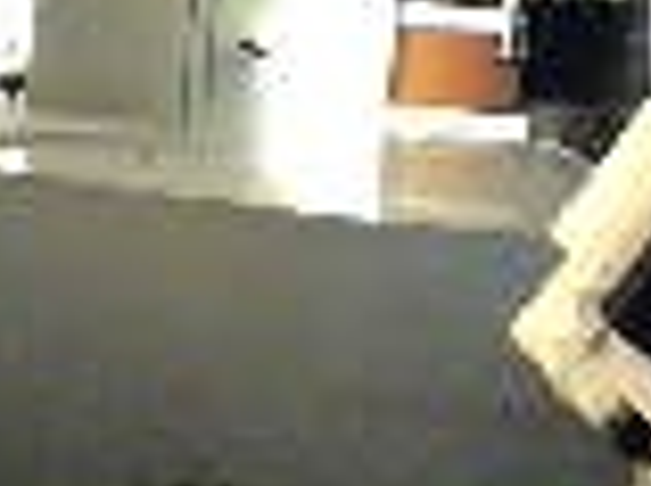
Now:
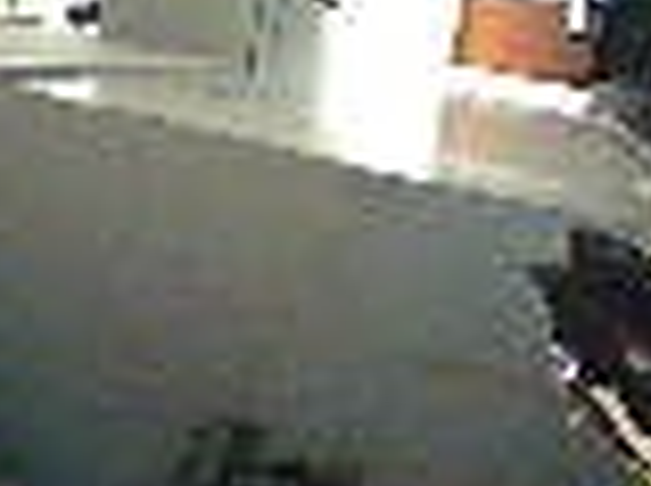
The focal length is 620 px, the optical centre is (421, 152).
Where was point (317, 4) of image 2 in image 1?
[245, 54]
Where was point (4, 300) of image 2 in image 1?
out of view
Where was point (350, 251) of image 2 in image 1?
[295, 300]
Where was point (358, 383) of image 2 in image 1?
[319, 436]
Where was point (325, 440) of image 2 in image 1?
out of view
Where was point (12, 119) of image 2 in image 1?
out of view
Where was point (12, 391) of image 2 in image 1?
out of view
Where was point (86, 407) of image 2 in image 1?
out of view
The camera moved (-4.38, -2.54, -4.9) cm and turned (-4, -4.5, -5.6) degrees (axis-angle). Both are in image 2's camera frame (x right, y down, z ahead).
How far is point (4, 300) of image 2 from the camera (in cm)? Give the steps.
In image 1: out of view, so can't triangulate
Depth by eye ≈ 211.4 cm
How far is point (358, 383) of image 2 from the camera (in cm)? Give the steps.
In image 1: (319, 436)
Lens distortion: too large to triangulate
Depth by eye ≈ 191.4 cm
